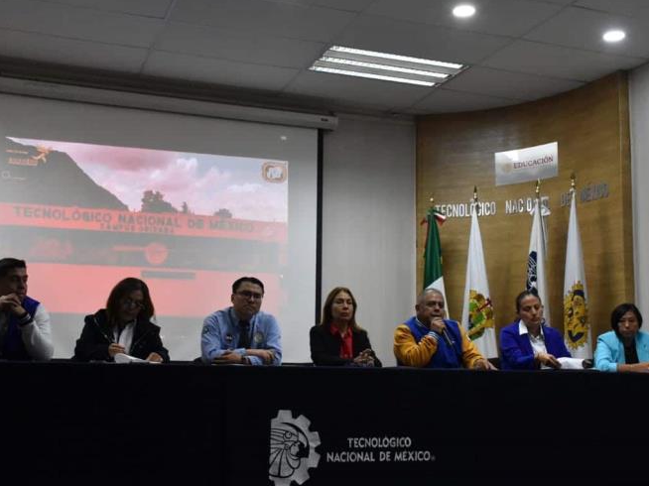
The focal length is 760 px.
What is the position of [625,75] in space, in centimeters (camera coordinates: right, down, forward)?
(226, -126, 579)

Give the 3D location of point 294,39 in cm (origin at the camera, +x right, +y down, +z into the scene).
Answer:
(-21, -141, 528)

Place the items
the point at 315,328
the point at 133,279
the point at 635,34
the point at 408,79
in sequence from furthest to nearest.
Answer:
the point at 408,79 > the point at 635,34 > the point at 315,328 > the point at 133,279

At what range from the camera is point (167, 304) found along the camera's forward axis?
6028mm

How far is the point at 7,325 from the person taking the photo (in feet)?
10.5

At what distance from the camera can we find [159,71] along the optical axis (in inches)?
235

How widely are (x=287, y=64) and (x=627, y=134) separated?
258cm

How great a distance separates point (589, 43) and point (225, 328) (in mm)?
3272

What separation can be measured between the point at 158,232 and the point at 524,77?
10.2ft

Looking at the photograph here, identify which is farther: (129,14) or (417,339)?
(129,14)

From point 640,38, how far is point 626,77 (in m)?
0.66

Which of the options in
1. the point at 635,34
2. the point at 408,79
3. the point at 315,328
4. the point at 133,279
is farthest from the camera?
the point at 408,79

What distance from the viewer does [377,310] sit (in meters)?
6.76

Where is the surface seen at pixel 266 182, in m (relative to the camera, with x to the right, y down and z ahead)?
(-0.49, -0.51, 6.44)

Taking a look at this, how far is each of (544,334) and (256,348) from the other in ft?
5.28

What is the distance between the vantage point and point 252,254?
6.34 meters

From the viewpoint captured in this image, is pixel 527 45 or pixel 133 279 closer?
pixel 133 279

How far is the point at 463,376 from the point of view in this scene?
2626 millimetres

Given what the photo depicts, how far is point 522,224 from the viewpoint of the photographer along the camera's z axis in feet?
21.0

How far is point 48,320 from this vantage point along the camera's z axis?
3.36 m

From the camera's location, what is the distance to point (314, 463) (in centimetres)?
241

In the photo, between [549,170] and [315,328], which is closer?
[315,328]

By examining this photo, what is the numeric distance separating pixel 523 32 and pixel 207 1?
2085 millimetres
